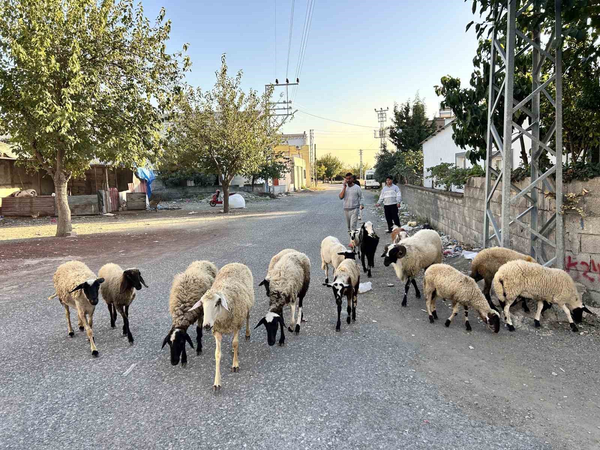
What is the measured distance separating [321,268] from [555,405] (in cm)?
514

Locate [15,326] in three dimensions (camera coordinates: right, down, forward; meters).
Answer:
(-4.01, 1.44, 5.13)

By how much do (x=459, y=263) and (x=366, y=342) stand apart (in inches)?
165

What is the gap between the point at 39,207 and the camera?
19266 mm

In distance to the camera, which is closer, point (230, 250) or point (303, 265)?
point (303, 265)

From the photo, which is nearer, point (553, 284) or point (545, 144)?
point (553, 284)

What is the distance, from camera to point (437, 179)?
48.8ft

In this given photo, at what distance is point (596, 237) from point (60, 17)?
1401 centimetres

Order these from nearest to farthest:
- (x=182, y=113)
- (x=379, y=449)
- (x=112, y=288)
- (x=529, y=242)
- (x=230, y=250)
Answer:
1. (x=379, y=449)
2. (x=112, y=288)
3. (x=529, y=242)
4. (x=230, y=250)
5. (x=182, y=113)

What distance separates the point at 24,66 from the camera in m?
10.3

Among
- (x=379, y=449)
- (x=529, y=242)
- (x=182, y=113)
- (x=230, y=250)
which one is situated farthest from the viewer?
(x=182, y=113)

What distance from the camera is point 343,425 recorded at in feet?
9.78

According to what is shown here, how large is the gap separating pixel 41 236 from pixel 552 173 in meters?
15.4

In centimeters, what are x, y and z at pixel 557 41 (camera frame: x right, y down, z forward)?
(360, -256, 507)

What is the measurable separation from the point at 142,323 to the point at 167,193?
28157mm

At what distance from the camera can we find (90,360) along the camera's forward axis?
163 inches

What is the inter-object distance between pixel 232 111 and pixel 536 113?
17394 mm

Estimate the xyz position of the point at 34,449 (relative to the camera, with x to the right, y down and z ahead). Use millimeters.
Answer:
(-2035, 1724, 2785)

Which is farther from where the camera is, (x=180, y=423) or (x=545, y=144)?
(x=545, y=144)

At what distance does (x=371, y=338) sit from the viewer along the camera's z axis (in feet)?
15.0

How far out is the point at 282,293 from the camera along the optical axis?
4590 millimetres

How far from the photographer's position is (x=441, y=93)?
7.26 metres

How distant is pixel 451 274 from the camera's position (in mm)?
5020
